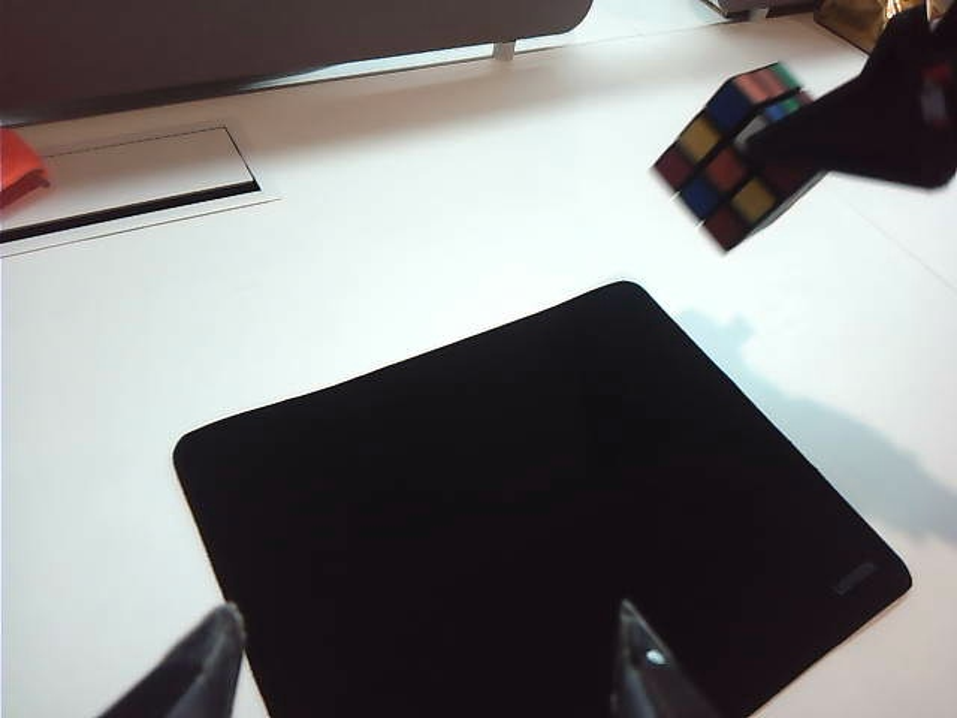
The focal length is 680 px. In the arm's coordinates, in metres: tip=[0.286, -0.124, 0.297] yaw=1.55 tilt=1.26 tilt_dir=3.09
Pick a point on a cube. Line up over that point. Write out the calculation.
Cube: at (736, 159)
Going straight down, the gripper lands: below the image
Error right in the image ≈ 0.125 m
Error up in the image ≈ 0.246 m
Image right, in the arm's axes = (cos(yaw), sin(yaw)) = (cos(1.55), sin(1.55)) = (0.021, 1.000)
Image up, in the arm's axes = (-sin(yaw), cos(yaw)) = (-1.000, 0.021)
Move = error right × image right + error up × image up = 0.125 × (0.021, 1.000) + 0.246 × (-1.000, 0.021) = (-0.243, 0.130) m
Target = tip + move = (0.286, -0.124) + (-0.243, 0.130) = (0.043, 0.006) m
Length of the move = √((-0.243)² + 0.130²) = 0.276 m
Lined up before moving (within 0.02 m)? 0.276 ≥ 0.02, so no
